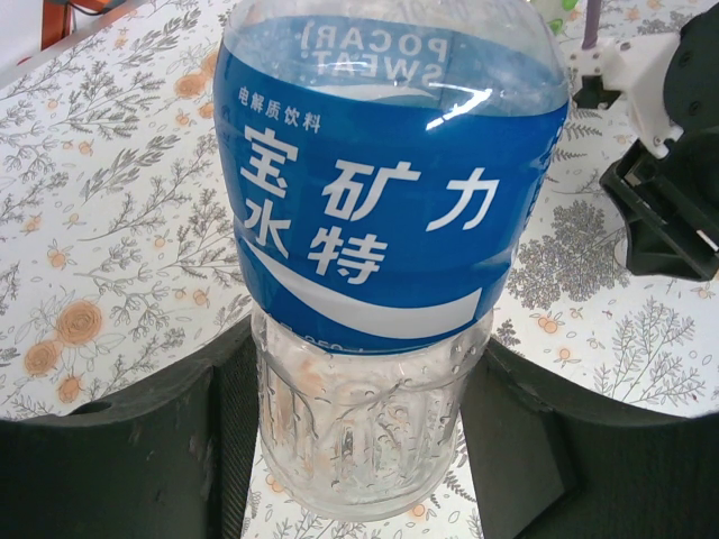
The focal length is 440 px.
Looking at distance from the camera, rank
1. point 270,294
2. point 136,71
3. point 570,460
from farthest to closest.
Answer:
point 136,71 > point 270,294 > point 570,460

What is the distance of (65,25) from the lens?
1.624ft

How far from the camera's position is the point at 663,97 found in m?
0.216

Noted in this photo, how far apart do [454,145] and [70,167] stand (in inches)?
18.81

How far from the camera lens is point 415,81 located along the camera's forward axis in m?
0.063

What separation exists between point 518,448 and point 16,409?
1.405 ft

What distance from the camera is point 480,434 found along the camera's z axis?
0.111 meters

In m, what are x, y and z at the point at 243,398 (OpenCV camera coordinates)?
(-0.030, 0.035, 0.119)

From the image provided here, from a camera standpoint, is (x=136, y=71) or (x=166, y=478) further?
(x=136, y=71)

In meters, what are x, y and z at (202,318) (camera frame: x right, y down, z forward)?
(-0.132, 0.042, 0.382)

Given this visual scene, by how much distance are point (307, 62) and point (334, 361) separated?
55 mm

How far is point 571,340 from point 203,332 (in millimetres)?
313

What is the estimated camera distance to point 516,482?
0.085 meters

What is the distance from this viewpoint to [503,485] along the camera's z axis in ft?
0.301

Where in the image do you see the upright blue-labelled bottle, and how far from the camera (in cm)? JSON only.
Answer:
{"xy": [382, 202], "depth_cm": 6.4}

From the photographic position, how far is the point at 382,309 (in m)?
0.077

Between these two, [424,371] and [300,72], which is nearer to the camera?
[300,72]

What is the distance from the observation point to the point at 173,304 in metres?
0.386
